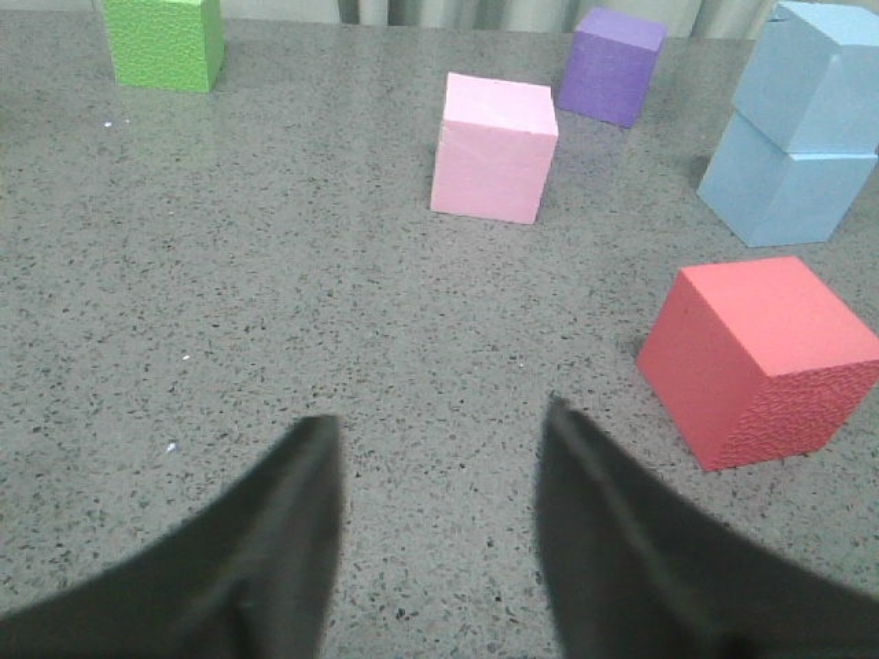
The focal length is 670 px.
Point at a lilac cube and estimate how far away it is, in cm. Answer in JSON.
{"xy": [614, 48], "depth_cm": 47.8}
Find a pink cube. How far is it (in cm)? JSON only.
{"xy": [756, 357], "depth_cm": 24.9}
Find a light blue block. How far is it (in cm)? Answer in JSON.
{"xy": [776, 198], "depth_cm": 38.7}
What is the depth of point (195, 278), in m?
0.33
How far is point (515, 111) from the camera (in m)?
0.37
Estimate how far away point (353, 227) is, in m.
0.37
